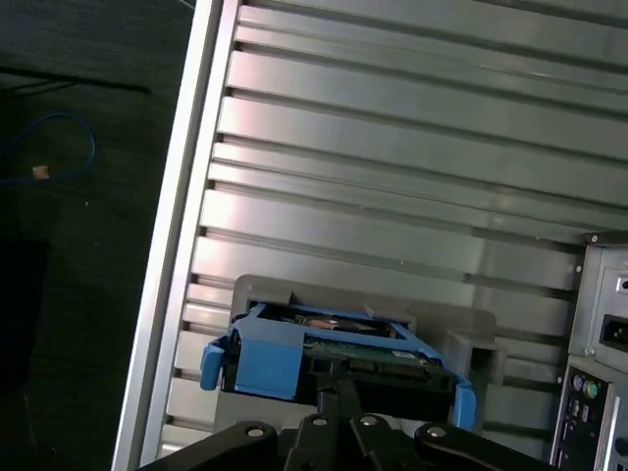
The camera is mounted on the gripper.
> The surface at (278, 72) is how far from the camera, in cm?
~32.5 cm
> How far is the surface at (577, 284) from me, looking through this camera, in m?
~0.325 m
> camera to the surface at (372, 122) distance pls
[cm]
~32.6 cm
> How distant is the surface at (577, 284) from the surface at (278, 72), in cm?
~31.0 cm
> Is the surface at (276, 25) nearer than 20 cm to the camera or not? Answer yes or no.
no
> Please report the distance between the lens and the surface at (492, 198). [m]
~0.326 m
